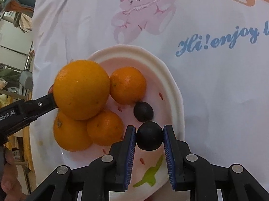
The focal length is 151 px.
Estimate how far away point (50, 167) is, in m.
0.21
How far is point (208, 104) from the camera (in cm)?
13.4
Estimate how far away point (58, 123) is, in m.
0.16
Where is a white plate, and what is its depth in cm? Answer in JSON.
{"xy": [172, 86], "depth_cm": 14.0}
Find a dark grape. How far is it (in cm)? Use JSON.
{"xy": [143, 110], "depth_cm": 16.1}
